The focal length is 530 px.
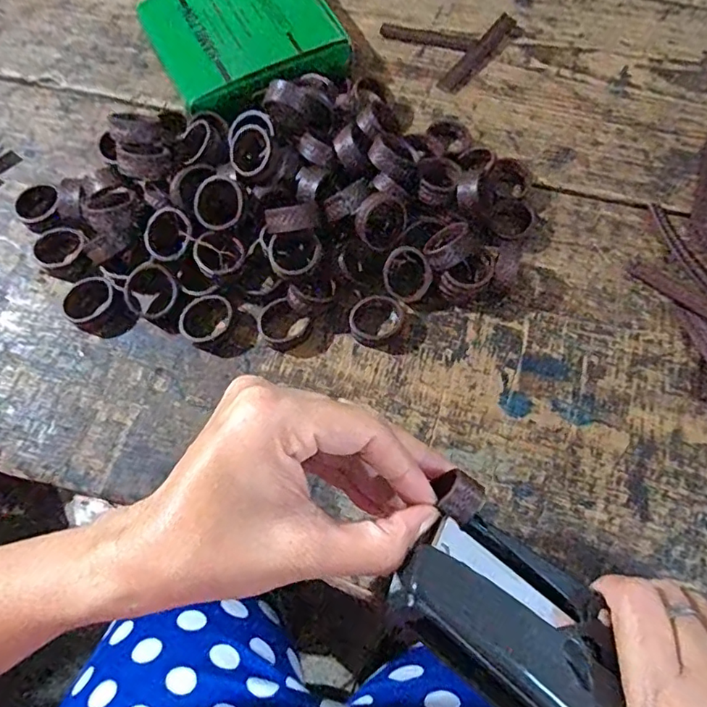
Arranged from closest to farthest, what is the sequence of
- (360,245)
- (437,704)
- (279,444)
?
(279,444)
(360,245)
(437,704)

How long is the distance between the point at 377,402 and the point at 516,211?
165 mm

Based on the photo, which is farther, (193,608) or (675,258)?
(193,608)

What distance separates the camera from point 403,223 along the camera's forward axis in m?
0.341

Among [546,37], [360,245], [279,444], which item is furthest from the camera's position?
[546,37]

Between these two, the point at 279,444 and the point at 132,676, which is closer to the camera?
the point at 279,444

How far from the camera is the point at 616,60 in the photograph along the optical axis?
1.399 feet

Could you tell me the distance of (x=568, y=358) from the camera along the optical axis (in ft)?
1.098

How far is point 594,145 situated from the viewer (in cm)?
39.6

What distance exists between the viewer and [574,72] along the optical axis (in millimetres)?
422

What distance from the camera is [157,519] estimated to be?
0.195 metres

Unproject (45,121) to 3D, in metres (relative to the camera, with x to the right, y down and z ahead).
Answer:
(-0.233, -0.176, 0.422)

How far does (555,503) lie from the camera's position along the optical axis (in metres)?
0.304

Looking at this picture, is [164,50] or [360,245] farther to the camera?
[164,50]

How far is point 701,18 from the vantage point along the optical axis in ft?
1.467

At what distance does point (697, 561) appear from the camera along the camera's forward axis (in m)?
0.290

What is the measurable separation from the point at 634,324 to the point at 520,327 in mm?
75

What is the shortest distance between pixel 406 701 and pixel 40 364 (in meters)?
0.351

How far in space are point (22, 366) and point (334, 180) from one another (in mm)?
230

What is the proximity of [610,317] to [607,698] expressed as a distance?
0.227m

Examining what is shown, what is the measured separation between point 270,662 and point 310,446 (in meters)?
0.321

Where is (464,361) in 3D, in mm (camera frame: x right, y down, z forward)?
(71, 5, 336)

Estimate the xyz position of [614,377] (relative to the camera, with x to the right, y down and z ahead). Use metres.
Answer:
(0.164, 0.015, 0.329)
